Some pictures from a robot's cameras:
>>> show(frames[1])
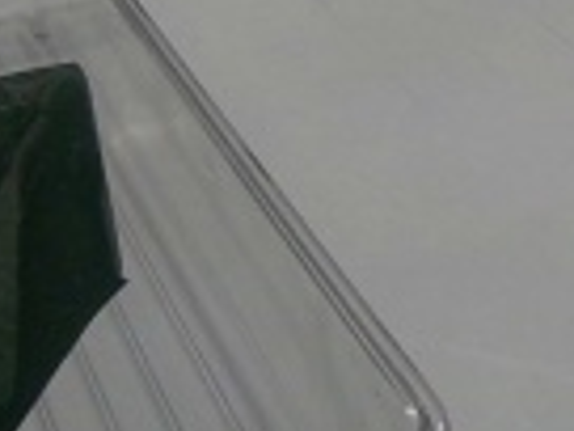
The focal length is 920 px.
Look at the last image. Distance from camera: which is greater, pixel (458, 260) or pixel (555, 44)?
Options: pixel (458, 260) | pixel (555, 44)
pixel (555, 44)
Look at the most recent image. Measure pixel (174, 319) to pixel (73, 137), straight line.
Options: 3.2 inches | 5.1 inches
5.1 inches
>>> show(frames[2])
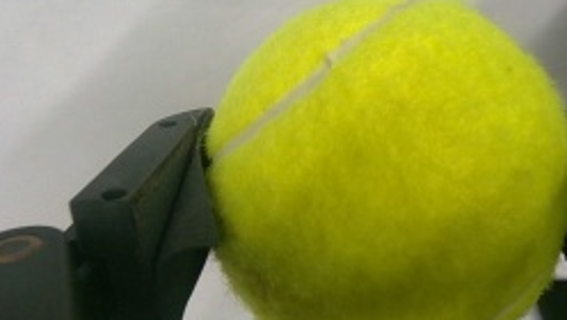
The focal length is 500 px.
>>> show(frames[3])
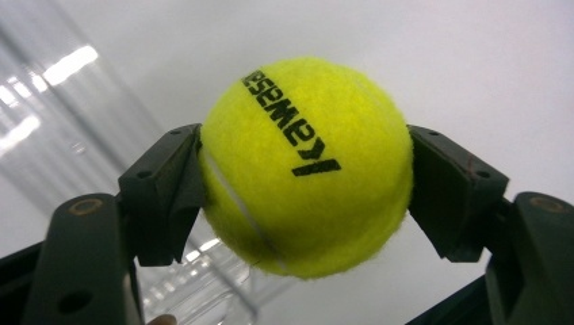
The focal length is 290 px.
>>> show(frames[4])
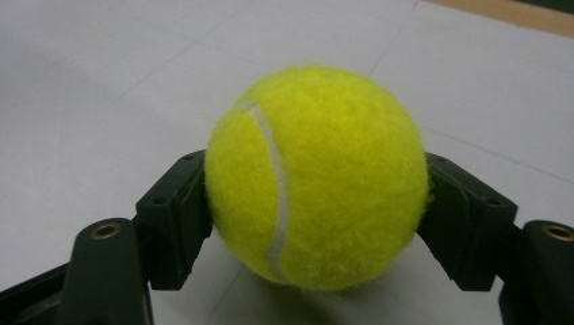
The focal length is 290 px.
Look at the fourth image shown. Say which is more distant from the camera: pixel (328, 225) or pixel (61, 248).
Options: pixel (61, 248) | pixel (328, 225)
pixel (61, 248)
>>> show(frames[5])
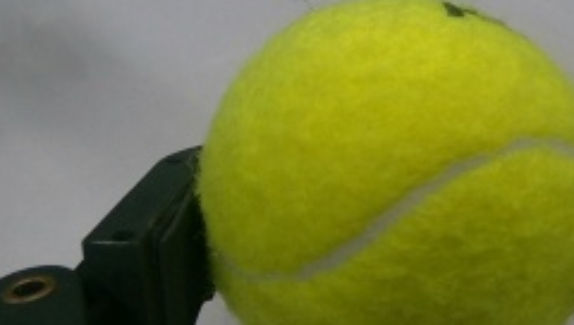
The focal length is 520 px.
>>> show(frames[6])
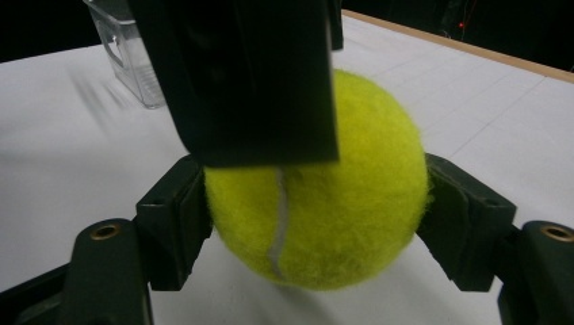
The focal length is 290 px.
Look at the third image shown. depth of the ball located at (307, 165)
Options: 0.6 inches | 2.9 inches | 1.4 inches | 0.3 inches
2.9 inches
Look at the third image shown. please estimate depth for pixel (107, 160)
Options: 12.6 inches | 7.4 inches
7.4 inches
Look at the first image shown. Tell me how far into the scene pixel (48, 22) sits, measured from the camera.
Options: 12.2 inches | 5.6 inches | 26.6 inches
12.2 inches
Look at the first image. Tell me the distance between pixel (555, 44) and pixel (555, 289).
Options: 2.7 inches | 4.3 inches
4.3 inches
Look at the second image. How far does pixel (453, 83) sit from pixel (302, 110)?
0.8 inches
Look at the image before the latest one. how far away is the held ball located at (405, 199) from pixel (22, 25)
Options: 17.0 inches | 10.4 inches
10.4 inches
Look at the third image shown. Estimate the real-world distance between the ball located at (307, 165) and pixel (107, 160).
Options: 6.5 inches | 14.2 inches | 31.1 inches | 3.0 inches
6.5 inches
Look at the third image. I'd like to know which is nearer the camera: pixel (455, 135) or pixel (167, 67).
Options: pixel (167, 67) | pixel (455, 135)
pixel (167, 67)
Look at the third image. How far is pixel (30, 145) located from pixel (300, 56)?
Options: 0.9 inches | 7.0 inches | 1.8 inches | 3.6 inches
7.0 inches
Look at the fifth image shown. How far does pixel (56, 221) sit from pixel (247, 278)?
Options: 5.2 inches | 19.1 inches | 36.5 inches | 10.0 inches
5.2 inches
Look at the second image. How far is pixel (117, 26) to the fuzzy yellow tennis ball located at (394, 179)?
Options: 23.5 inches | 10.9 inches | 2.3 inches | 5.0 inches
5.0 inches
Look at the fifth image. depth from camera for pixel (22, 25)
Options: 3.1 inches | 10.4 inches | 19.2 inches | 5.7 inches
10.4 inches
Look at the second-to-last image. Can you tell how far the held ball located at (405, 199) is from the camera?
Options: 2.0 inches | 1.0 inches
2.0 inches
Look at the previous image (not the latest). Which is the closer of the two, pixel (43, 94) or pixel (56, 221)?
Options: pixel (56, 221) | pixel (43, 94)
pixel (56, 221)
